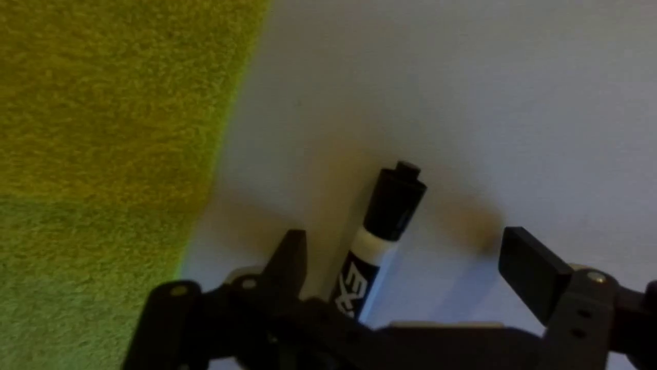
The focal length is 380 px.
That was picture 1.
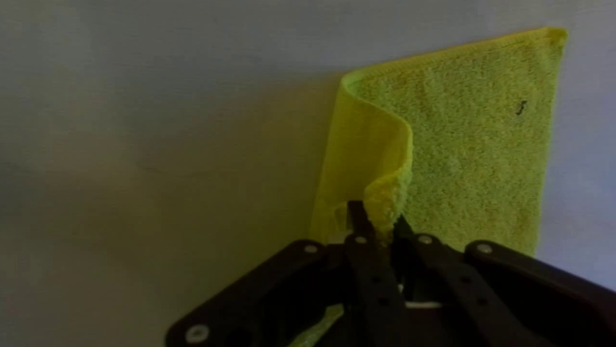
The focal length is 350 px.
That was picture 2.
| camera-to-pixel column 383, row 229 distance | 15 centimeters |
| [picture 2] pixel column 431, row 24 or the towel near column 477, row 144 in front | pixel column 431, row 24 |
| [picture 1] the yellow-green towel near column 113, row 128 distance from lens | 13 centimeters |
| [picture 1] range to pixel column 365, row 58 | 14 centimeters |
